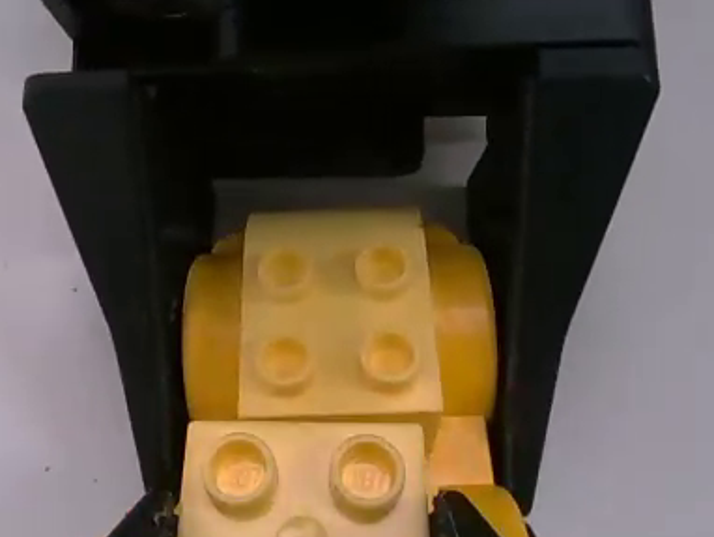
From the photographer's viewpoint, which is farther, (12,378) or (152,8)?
(12,378)

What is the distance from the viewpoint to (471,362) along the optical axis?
0.124 m

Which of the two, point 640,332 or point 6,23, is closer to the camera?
point 640,332

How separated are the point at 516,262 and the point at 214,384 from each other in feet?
0.176

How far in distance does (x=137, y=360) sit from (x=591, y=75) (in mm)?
86

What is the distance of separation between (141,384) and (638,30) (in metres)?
0.098

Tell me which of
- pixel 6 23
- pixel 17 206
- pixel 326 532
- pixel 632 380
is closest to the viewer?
pixel 326 532

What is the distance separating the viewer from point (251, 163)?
164mm

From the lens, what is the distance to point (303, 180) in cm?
18.5

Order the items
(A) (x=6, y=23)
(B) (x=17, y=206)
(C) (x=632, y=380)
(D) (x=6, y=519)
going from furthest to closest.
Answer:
(A) (x=6, y=23), (B) (x=17, y=206), (C) (x=632, y=380), (D) (x=6, y=519)

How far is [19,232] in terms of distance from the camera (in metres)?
0.177

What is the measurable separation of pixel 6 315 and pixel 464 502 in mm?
123

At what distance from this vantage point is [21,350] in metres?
0.160

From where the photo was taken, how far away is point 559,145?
0.115m

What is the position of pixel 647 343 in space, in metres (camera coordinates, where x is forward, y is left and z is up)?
(0.165, -0.063, -0.016)

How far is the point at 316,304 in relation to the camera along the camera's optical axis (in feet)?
0.394

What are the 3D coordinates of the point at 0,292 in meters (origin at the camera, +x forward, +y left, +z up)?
(0.168, 0.085, -0.006)

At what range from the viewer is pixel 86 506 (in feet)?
0.467

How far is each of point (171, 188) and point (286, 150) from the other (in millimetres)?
37

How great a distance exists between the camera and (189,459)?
0.330 feet

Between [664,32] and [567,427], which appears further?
[664,32]

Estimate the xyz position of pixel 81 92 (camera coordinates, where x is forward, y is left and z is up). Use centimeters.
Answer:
(11.1, 4.3, 2.8)
